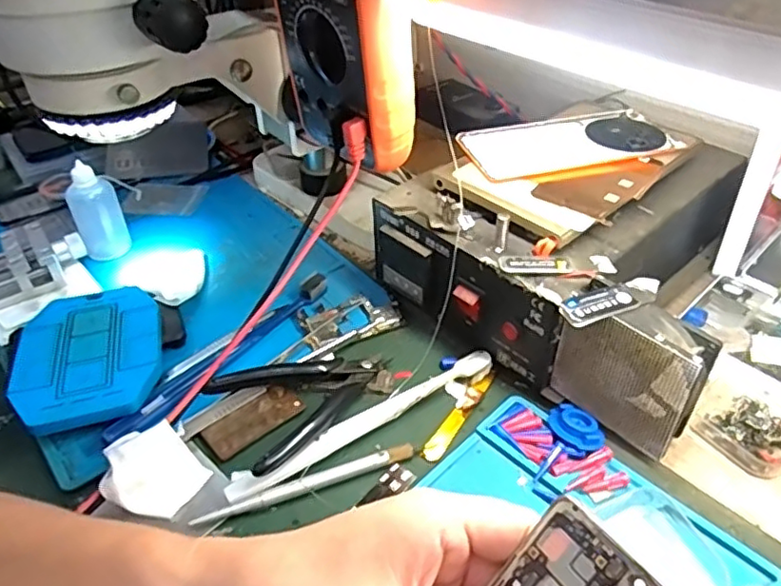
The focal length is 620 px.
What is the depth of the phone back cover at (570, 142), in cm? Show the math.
Opposite edges: (471, 162), (666, 133)
Physical size parallel to the image plane: about 15.0 cm
Size in pixels = sqrt((666 - 471)^2 + (162 - 133)^2) = 197 px
Distance from the camera = focal length * physical size / size in pixels = 620 * 15.0 / 197 = 47.2 cm
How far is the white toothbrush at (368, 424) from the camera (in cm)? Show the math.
Opposite edges: (225, 494), (491, 359)
Physical size parallel to the image plane: about 18.6 cm
Size in pixels = sqrt((491 - 225)^2 + (494 - 359)^2) = 298 px
Distance from the camera = focal length * physical size / size in pixels = 620 * 18.6 / 298 = 38.7 cm
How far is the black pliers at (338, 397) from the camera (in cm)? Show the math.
Opposite edges: (205, 391), (378, 365)
Physical size parallel to the image plane: about 11.1 cm
Size in pixels = sqrt((378 - 205)^2 + (391 - 365)^2) = 175 px
Distance from the camera = focal length * physical size / size in pixels = 620 * 11.1 / 175 = 39.3 cm
